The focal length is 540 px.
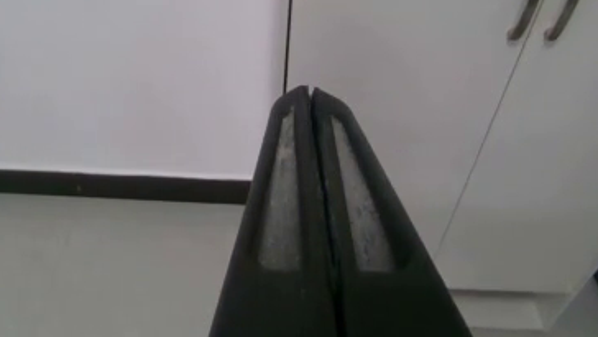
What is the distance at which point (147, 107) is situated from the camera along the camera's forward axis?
0.998 metres

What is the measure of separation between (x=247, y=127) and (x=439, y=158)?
1.455ft

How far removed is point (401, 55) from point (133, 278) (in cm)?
73.4

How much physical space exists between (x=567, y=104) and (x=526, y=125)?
5.0 centimetres

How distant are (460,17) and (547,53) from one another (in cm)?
11.3

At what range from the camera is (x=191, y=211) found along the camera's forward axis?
1.170m

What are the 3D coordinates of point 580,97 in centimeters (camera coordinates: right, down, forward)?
(31.9, -8.1, 62.6)

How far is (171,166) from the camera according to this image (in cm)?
111.8

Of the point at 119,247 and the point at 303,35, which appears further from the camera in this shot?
the point at 119,247

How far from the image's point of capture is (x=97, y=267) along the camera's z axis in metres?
1.068

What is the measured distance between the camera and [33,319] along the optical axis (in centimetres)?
98.9

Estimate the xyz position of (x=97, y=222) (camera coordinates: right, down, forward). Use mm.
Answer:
(-428, 115, 1131)

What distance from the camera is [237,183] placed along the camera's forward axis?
44.55 inches

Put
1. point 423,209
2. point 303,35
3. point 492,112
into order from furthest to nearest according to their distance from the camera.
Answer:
point 423,209, point 492,112, point 303,35

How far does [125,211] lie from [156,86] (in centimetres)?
33.4

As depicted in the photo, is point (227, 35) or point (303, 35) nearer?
point (303, 35)

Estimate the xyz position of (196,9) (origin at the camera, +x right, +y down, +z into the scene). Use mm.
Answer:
(-165, -256, 843)

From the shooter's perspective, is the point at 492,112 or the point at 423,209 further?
the point at 423,209

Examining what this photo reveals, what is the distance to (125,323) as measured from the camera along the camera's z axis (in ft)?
3.277

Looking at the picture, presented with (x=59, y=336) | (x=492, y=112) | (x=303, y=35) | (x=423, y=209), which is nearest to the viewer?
(x=303, y=35)

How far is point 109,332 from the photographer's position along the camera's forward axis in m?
0.985

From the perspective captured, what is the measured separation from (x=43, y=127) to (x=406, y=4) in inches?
31.24

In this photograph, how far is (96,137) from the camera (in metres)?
1.050
